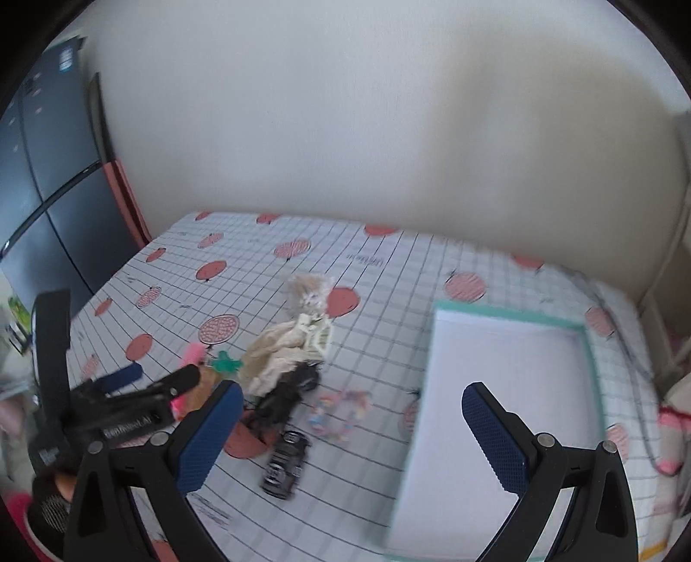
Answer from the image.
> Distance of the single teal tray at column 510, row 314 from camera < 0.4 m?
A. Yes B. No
A
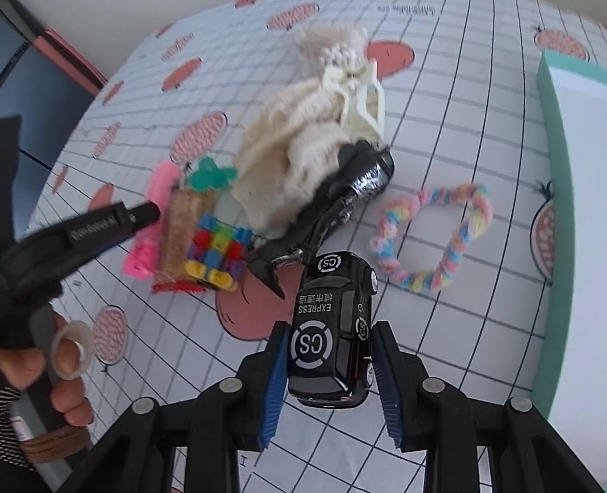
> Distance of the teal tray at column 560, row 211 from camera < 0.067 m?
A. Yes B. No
B
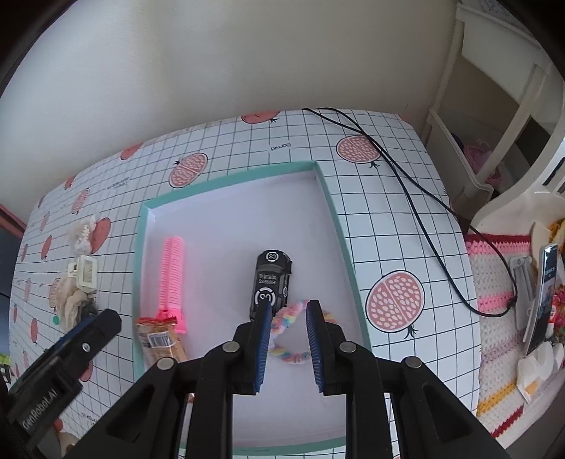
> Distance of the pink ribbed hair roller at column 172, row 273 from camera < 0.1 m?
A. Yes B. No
B
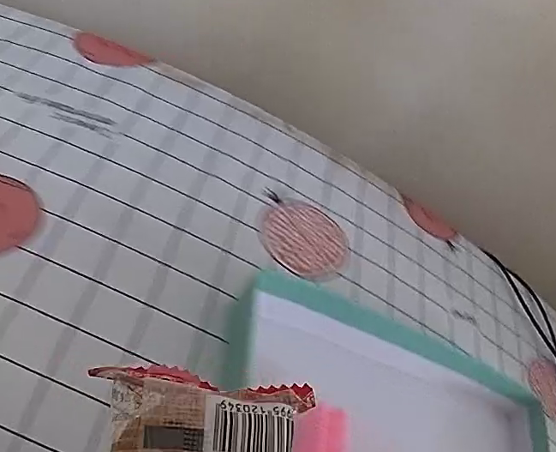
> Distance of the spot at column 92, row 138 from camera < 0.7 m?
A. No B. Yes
B
